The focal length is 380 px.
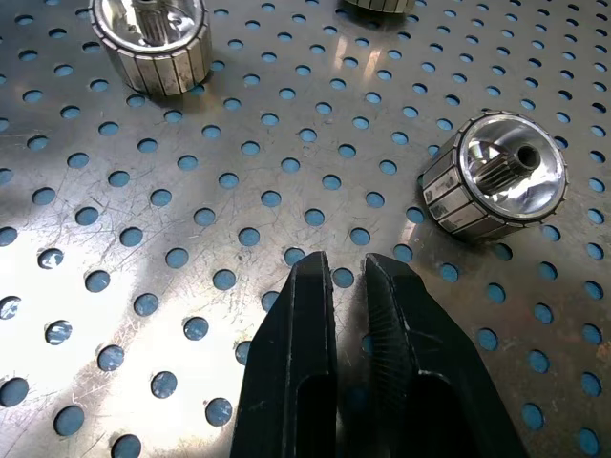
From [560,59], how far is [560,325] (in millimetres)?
130

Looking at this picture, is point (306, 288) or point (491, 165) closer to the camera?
point (306, 288)

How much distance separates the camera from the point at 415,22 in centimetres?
16.9

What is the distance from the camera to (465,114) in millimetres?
146

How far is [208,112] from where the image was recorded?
5.13 inches

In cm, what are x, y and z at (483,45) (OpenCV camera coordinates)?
(8.5, -8.5, 16.9)

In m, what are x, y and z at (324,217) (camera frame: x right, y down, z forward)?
(0.008, -0.004, 0.118)

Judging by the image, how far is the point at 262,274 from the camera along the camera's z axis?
10.7 cm

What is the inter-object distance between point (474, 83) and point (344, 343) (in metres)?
0.123

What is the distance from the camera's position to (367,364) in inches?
4.00

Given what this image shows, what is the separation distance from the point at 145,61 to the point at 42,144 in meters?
0.042

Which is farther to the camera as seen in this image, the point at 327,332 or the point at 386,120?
the point at 386,120

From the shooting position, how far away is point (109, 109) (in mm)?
126

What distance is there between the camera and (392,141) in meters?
0.134

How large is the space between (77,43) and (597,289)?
7.95 inches

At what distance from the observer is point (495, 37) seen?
173 mm

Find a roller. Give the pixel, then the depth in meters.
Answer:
(495,186), 0.106 meters

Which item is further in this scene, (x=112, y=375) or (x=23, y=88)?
(x=23, y=88)
